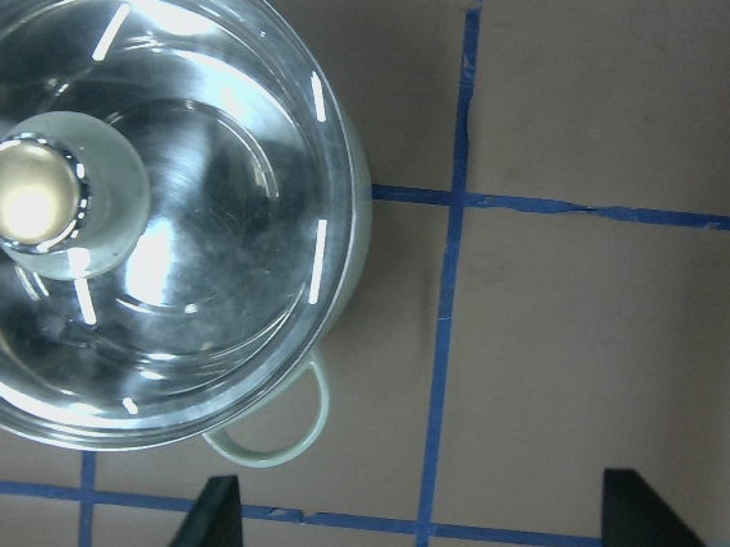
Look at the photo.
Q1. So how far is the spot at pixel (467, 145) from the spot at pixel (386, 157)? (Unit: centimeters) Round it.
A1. 5

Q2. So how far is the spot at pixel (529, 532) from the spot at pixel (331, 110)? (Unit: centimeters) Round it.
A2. 32

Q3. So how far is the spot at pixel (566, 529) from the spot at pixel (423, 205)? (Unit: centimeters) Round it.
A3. 25

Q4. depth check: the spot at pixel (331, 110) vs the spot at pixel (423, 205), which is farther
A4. spot at pixel (423, 205)

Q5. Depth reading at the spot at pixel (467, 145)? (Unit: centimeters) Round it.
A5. 39

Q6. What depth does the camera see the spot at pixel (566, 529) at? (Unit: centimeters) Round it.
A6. 41

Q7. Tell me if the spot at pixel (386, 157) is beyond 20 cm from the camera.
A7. yes

